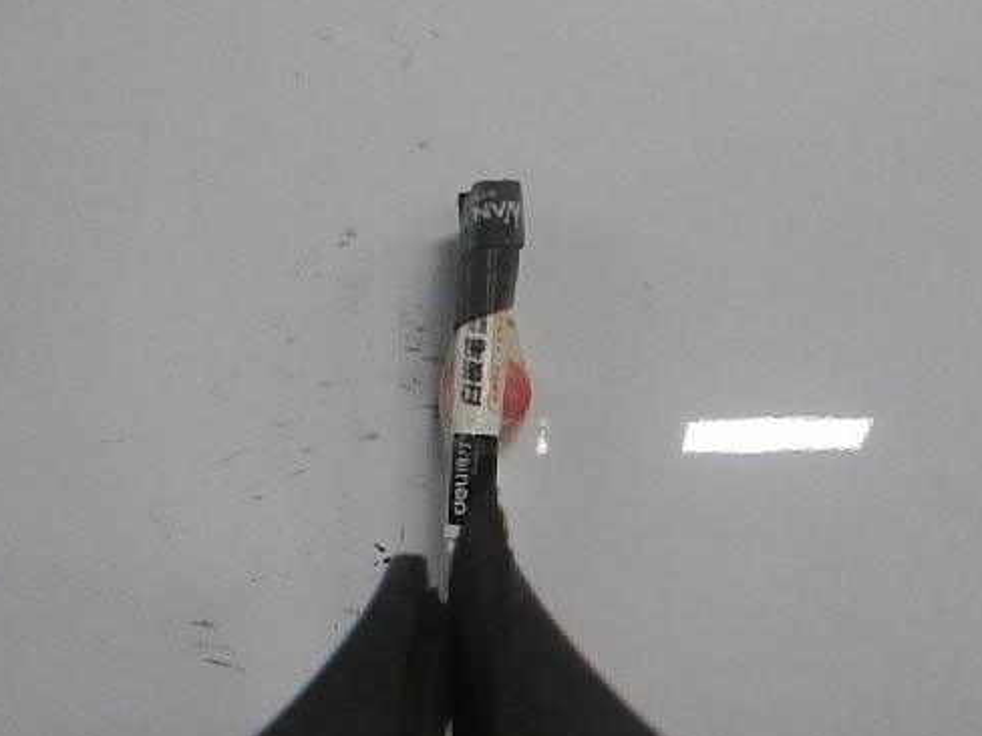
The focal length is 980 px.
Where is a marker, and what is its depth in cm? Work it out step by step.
Location: (483, 413)
Edges: (453, 365), (507, 368)
Apparent size = √((507 - 453)² + (368 - 365)²) = 54 px
Real size ≈ 1.4 cm
Depth = focal length × real size / apparent size = 980 × 1.4 / 54 = 25.4 cm
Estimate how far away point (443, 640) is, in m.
0.114
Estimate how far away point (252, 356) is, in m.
0.329
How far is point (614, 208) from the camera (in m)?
0.333
